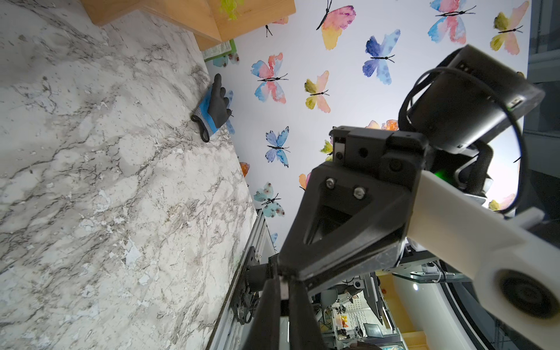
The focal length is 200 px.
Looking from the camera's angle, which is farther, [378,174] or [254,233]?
[254,233]

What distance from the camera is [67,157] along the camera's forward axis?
0.700 ft

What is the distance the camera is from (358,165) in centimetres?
12.5

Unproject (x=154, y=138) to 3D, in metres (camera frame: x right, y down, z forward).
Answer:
(-0.223, -0.065, 0.341)

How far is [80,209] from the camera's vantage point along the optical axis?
21.5 cm

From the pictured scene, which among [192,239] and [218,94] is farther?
[218,94]

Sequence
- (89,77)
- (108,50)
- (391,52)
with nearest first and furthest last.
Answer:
(89,77), (108,50), (391,52)

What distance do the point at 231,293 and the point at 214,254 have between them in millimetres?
102

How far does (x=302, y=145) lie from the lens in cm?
73.0

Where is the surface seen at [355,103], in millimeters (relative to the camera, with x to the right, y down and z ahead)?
(249, -239, 674)

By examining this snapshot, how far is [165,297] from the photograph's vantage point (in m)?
0.292

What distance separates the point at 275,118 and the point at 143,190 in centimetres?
50.3

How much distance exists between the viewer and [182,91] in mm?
458

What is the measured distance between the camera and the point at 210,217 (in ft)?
1.500

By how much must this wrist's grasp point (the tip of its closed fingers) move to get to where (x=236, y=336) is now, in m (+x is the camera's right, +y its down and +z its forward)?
(-0.104, 0.286, 0.350)

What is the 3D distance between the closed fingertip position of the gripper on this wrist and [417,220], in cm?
8.7

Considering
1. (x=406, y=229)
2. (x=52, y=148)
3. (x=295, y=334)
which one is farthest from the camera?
(x=52, y=148)

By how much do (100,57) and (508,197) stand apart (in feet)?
3.950

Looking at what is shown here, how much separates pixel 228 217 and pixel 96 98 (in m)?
0.359

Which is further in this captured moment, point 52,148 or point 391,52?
point 391,52

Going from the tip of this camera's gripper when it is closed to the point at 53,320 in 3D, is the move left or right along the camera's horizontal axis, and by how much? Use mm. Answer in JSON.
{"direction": "left", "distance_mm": 206}

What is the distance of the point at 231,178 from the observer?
0.612 meters

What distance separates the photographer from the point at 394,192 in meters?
0.102

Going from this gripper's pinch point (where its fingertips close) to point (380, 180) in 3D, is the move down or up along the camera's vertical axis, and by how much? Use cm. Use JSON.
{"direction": "up", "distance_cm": 5.0}

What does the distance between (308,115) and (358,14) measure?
0.309 meters

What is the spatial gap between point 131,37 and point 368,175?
0.447m

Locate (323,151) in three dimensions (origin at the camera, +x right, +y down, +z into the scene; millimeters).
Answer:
(153, -93, 730)
